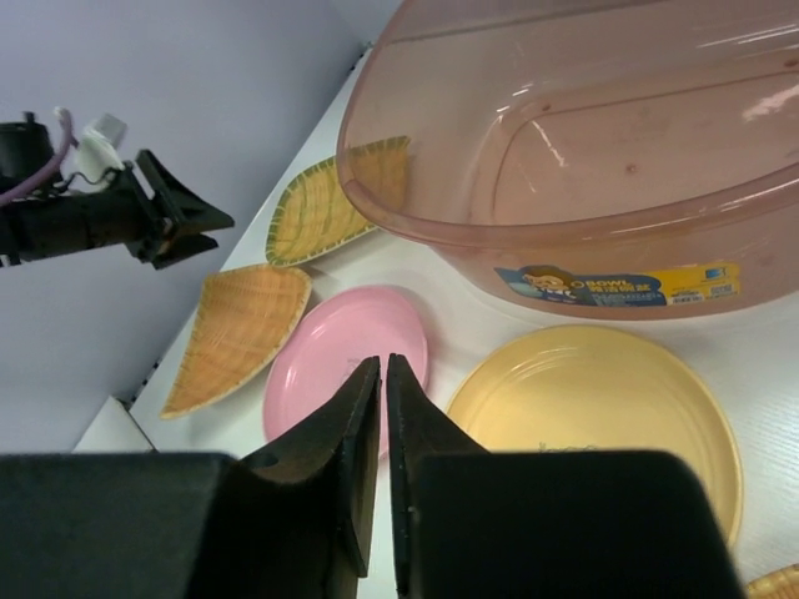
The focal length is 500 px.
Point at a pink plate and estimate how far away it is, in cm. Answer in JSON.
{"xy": [365, 323], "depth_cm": 51.0}
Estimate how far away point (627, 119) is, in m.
0.454
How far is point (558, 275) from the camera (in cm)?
30.6
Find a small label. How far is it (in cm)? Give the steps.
Pixel: (708, 281)
Edges: (510, 286), (739, 283)
Apparent size = √((739 - 510)² + (286 - 283)²) = 229 px
True size ≈ 13.9 cm
Depth = focal length × true size / apparent size = 500 × 13.9 / 229 = 30.3 cm
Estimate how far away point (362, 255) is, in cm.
57.4
